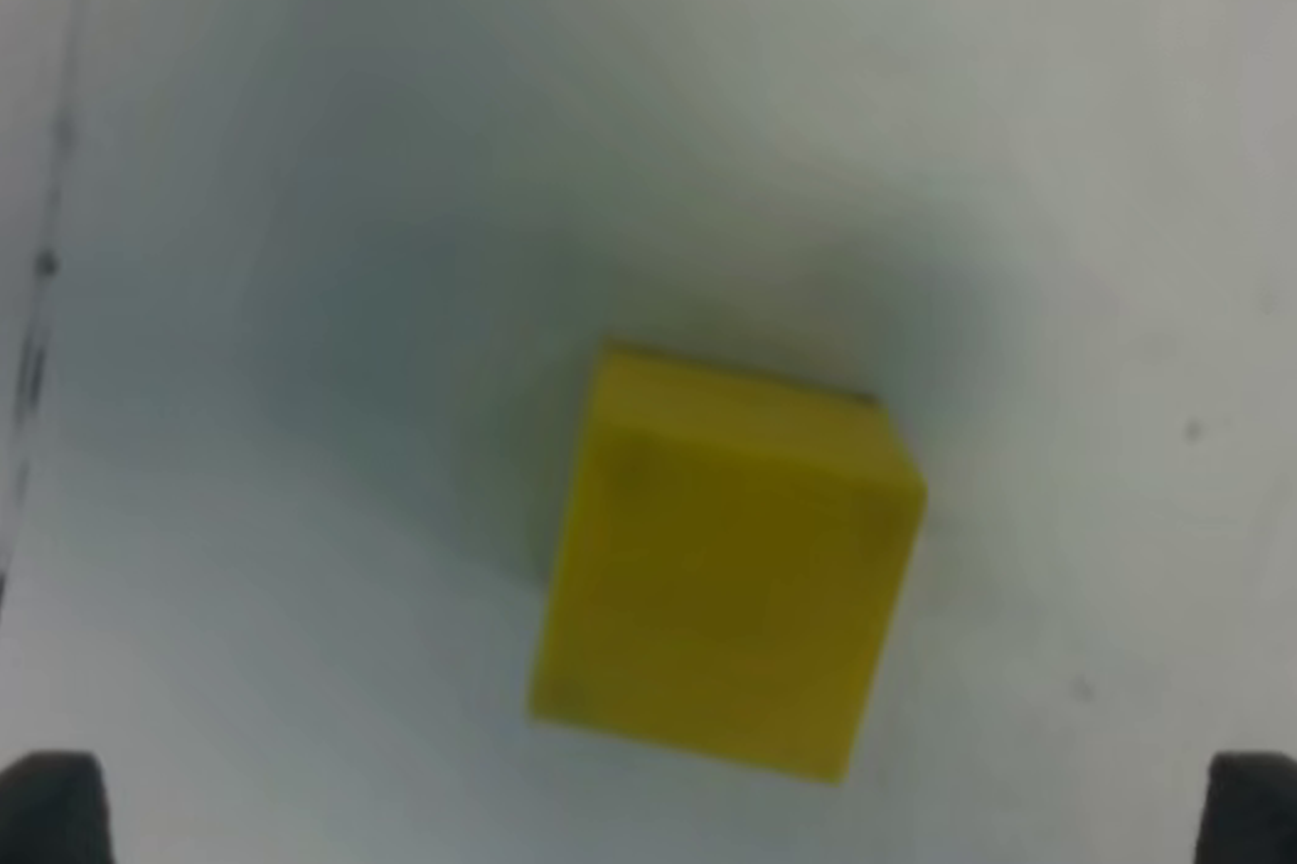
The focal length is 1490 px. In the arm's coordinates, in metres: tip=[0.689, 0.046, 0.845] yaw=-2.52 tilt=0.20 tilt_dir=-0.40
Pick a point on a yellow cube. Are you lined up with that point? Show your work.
Yellow cube: at (727, 567)
Where the gripper would land: (688, 671)
Offset right in the image ≈ 0.004 m
Offset up in the image ≈ 0.011 m
Image right, in the arm's axes = (cos(yaw), sin(yaw)) = (cos(-2.52), sin(-2.52)) = (-0.813, -0.582)
Image up, in the arm's axes = (-sin(yaw), cos(yaw)) = (0.582, -0.813)
Move = offset right * image right + offset up * image up = 0.004 * (-0.813, -0.582) + 0.011 * (0.582, -0.813) = (0.003, -0.011) m
New position = tip + move = (0.689, 0.046) + (0.003, -0.011) = (0.692, 0.035) m
Length of the move = sqrt(0.003^2 + (-0.011)^2) = 0.011 m
Lined up (within 0.02 m)? 0.011 < 0.02, so yes
